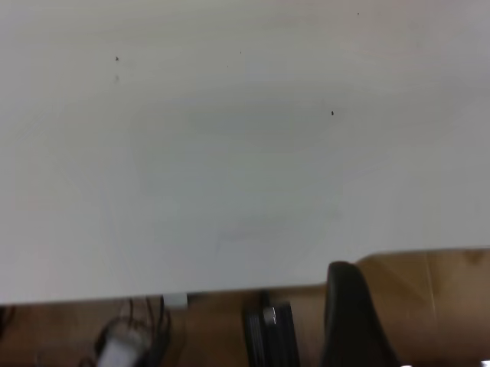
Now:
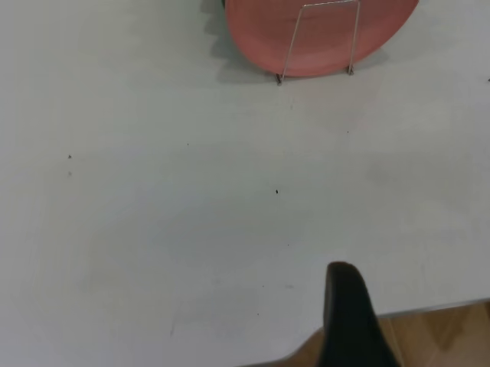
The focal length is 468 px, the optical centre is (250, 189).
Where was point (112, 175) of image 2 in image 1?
[164, 87]
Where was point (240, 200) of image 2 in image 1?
[295, 123]
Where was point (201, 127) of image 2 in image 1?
[258, 36]
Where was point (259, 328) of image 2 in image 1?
[308, 256]
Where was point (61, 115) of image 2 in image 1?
[110, 16]
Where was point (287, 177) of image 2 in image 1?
[349, 100]
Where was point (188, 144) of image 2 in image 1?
[243, 56]
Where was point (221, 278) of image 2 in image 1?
[272, 204]
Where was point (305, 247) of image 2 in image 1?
[362, 178]
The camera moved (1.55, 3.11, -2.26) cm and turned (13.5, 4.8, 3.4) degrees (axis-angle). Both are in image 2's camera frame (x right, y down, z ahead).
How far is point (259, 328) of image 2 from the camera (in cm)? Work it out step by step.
Same point in image 1: (308, 256)
Lens distortion: small
Without the rotation = (308, 256) rotated by (-13.5, -4.8, -3.4) degrees = (278, 371)
Shift in y = 371 - 328 = 43 px
Pixels from centre = 371 - 189 = 182 px
Depth = (focal length · move down - pixels from centre · move ahead) / shift = (468 · 3.11 - 182 · (-2.26)) / 43 = (1455.48 - (-411.32)) / 43 = 1866.8 / 43 = 43.4 cm
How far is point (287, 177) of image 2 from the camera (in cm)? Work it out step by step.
Same point in image 1: (349, 100)
Lens distortion: small
Without the rotation = (349, 100) rotated by (-13.5, -4.8, -3.4) degrees = (305, 207)
Shift in y = 207 - 177 = 30 px
Pixels from centre = 207 - 189 = 18 px
Depth = (focal length · move down - pixels from centre · move ahead) / shift = (468 · 3.11 - 18 · (-2.26)) / 30 = (1455.48 - (-40.68)) / 30 = 1496.16 / 30 = 49.9 cm
